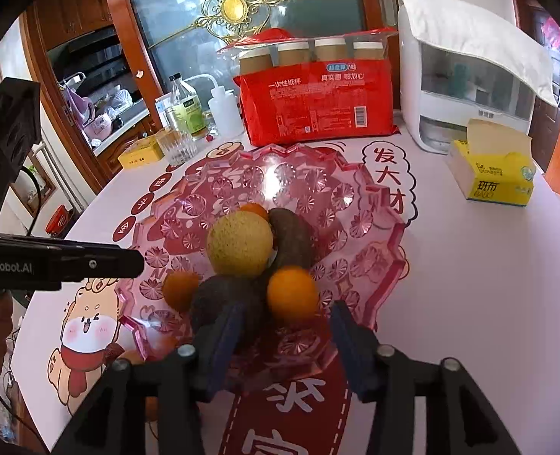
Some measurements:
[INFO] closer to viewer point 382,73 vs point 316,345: point 316,345
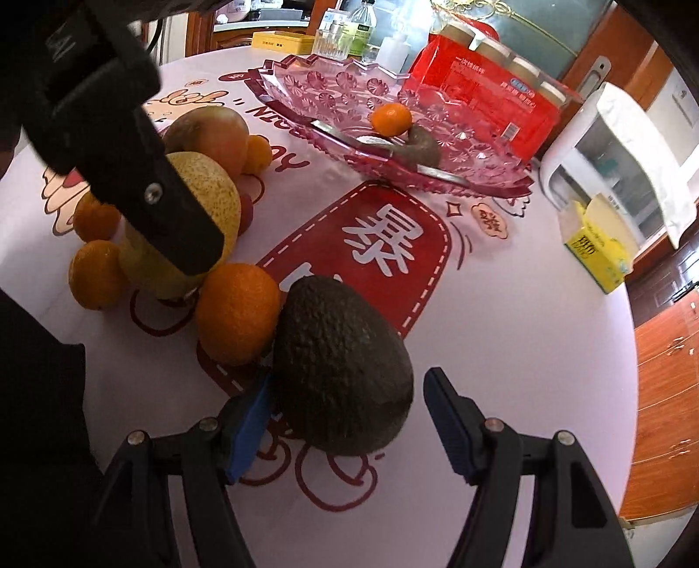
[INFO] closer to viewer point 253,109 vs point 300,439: point 300,439
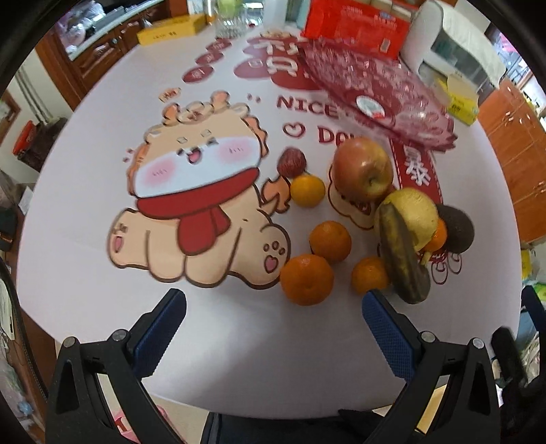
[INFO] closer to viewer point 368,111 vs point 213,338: point 213,338
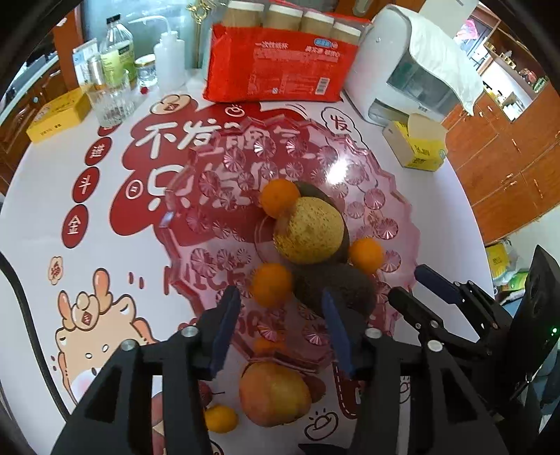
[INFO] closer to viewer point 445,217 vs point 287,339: point 287,339
